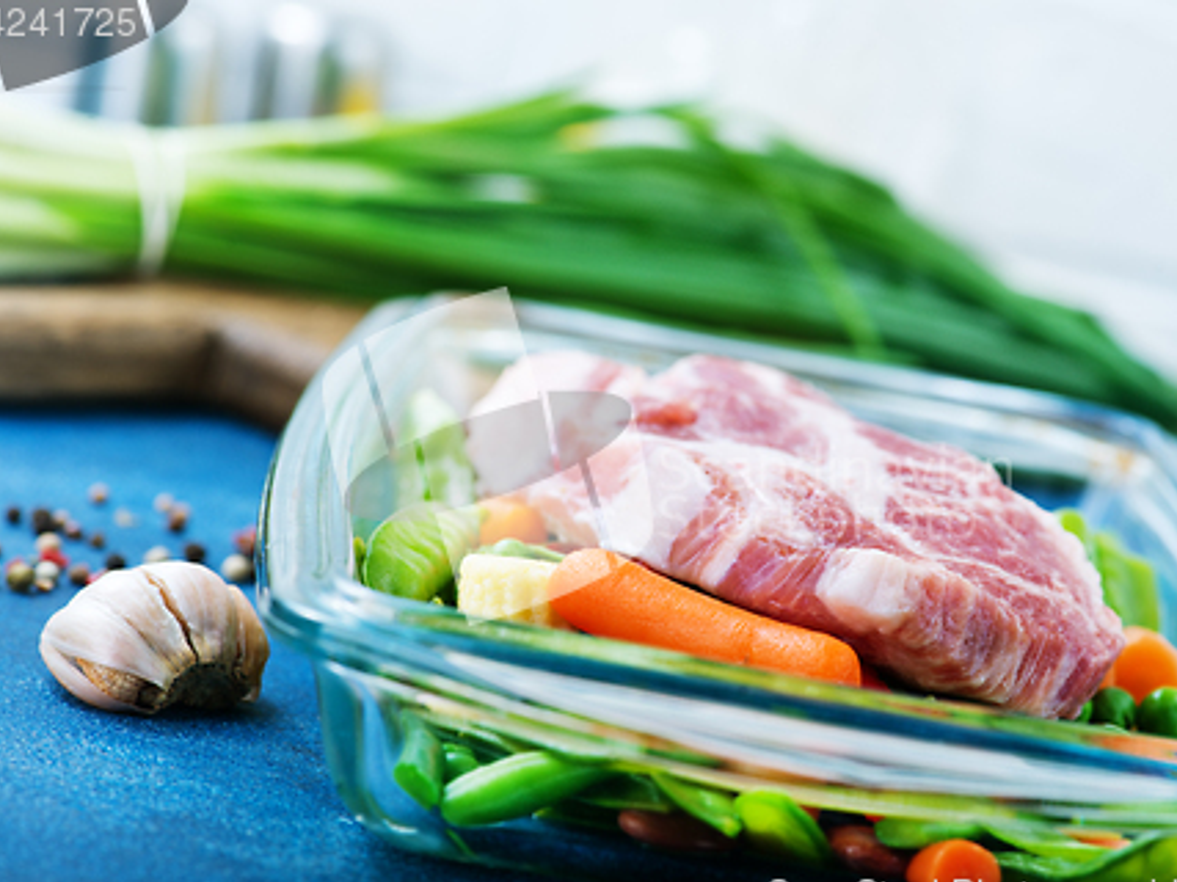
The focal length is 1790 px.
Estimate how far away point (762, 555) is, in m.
0.330
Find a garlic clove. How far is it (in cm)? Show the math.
Position in the image: (158, 640)
Edges: (42, 640), (265, 640)
Span in pixels = 265 - 42 = 223 px
Physical span ≈ 4.3 cm
Distance = focal length * physical span / span in pixels = 1790 * 4.3 / 223 = 34.5 cm
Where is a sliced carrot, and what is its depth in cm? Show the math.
Position in the image: (687, 618)
Edges: (549, 580), (858, 671)
Span in pixels = sqrt((858 - 549)^2 + (671 - 580)^2) = 322 px
Physical span ≈ 5.8 cm
Distance = focal length * physical span / span in pixels = 1790 * 5.8 / 322 = 32.2 cm
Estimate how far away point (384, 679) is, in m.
0.289
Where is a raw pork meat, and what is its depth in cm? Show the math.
Position in the image: (828, 530)
Edges: (497, 387), (1120, 646)
Span in pixels = sqrt((1120 - 497)^2 + (646 - 387)^2) = 675 px
Physical span ≈ 13.0 cm
Distance = focal length * physical span / span in pixels = 1790 * 13.0 / 675 = 34.5 cm
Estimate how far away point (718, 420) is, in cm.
38.3
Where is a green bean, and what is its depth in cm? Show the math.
Position in the image: (516, 786)
Edges: (442, 806), (605, 767)
Span in pixels = sqrt((605 - 442)^2 + (806 - 767)^2) = 168 px
Physical span ≈ 2.8 cm
Distance = focal length * physical span / span in pixels = 1790 * 2.8 / 168 = 29.8 cm
